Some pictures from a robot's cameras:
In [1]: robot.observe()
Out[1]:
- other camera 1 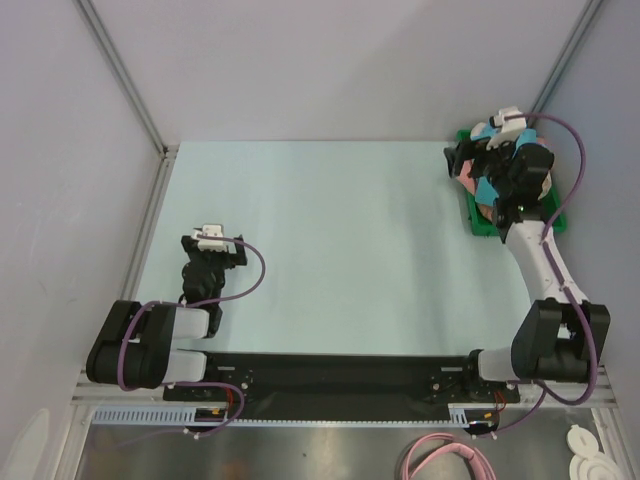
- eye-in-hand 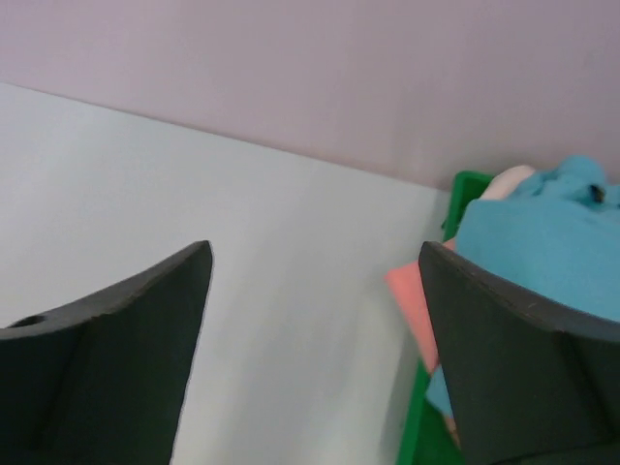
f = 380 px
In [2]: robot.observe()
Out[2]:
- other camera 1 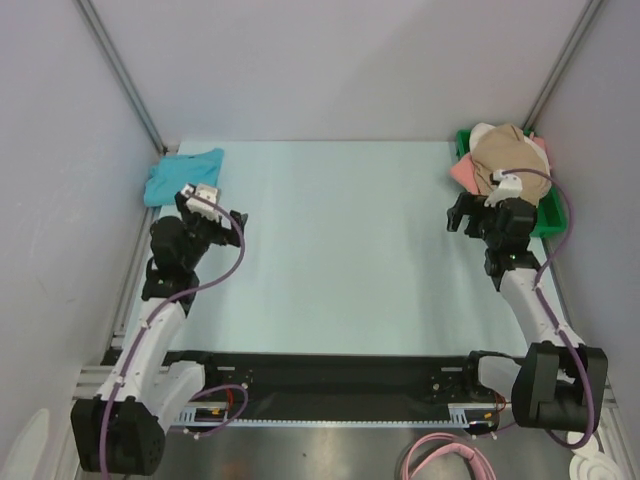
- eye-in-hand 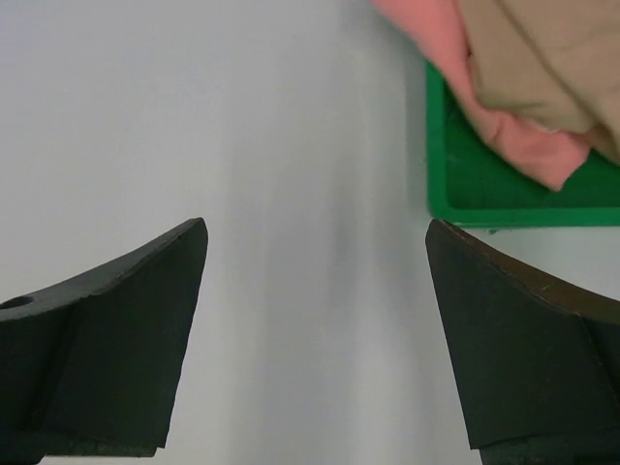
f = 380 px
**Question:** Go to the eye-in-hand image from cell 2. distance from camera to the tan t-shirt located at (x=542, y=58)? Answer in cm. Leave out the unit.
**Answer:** 27.0

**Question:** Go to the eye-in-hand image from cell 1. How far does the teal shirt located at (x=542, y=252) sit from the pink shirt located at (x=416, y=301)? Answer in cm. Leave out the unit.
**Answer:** 12.5

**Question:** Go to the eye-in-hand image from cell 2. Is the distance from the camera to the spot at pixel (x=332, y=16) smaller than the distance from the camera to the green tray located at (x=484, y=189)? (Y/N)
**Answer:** N.

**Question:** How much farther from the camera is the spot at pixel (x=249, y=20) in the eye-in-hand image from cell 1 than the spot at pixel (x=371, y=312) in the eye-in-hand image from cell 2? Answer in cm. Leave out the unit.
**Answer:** 8.5

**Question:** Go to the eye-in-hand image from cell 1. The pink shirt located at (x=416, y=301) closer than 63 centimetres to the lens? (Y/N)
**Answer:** Y.

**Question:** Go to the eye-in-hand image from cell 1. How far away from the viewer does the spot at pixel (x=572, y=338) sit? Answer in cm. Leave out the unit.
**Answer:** 6.6

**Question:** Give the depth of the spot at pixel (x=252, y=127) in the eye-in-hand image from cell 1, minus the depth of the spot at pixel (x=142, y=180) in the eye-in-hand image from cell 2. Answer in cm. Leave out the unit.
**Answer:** 12.7

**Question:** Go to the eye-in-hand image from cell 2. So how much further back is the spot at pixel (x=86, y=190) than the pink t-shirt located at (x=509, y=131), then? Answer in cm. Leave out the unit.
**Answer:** 9.8

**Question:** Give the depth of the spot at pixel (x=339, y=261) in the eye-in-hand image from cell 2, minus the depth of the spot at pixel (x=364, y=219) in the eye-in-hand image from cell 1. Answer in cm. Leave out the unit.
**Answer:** -19.9

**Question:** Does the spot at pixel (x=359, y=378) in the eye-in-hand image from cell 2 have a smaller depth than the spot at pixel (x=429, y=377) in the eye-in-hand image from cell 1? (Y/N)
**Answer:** Y.

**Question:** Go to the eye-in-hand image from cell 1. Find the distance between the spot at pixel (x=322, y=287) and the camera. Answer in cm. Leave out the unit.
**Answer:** 46.7

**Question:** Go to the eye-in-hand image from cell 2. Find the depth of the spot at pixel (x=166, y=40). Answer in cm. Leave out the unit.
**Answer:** 45.7

